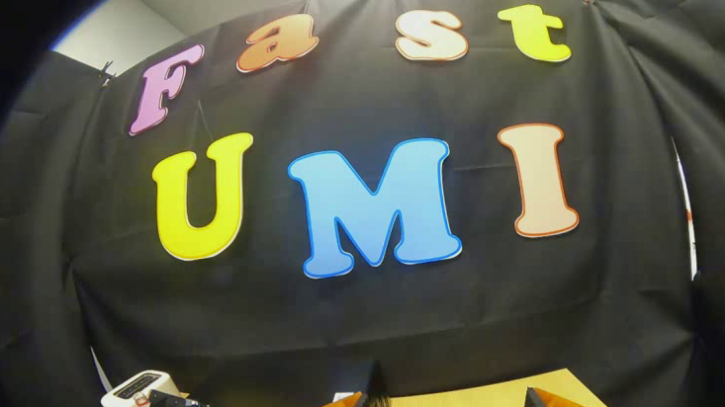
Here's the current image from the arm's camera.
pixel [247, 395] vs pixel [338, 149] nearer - Pixel [247, 395].
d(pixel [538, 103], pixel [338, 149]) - 48.5 cm.
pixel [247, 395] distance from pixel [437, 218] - 52.9 cm.
